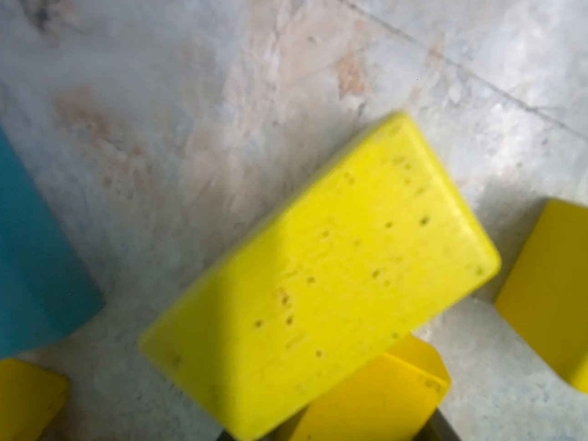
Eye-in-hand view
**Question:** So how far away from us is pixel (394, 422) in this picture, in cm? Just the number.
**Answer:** 6.7

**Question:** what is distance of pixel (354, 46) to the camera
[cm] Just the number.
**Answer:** 6.6

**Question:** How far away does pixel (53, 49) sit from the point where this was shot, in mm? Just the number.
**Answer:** 76

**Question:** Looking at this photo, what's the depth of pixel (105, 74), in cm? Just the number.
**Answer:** 7.6

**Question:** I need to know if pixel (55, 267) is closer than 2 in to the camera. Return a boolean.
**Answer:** false

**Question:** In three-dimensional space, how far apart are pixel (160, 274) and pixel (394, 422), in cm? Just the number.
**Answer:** 6.9

